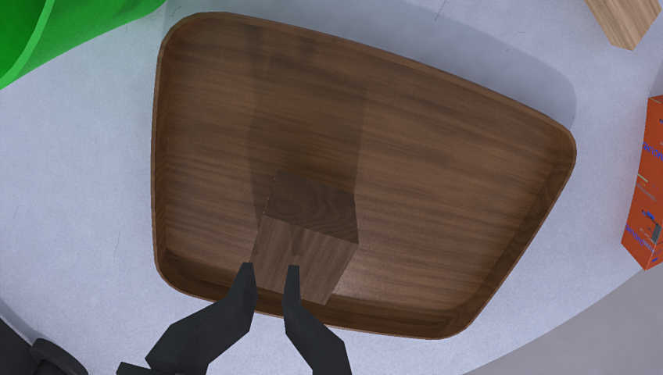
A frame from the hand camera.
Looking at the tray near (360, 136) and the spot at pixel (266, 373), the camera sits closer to the tray near (360, 136).
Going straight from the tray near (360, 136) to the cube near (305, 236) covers 57 millimetres.
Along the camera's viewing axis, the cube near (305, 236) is 142 millimetres out.
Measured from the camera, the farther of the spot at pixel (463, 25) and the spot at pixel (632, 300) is the spot at pixel (632, 300).
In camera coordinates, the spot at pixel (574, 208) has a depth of 190 millimetres.
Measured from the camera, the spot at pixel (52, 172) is 178 millimetres away.
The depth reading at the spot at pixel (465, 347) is 262 millimetres.
